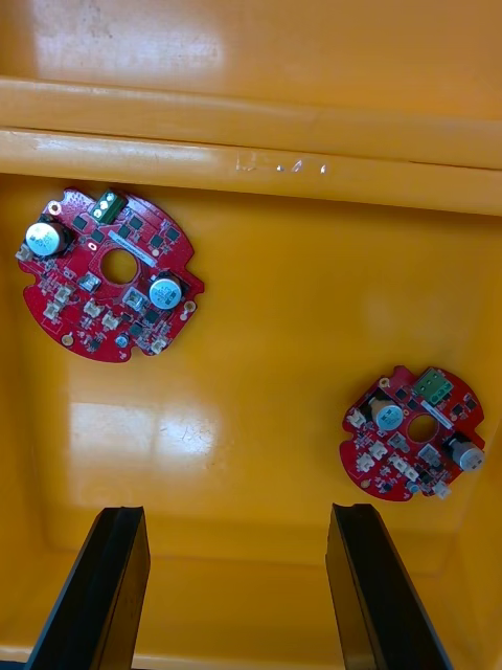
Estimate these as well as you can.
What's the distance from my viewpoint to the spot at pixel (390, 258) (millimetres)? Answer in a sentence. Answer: The depth is 218 mm.
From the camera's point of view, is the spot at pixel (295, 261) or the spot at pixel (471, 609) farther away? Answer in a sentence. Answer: The spot at pixel (471, 609) is further away.
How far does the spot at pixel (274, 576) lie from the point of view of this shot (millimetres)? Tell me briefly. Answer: 301 mm, roughly.
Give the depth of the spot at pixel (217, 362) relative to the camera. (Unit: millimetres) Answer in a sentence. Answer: It's about 243 mm away.
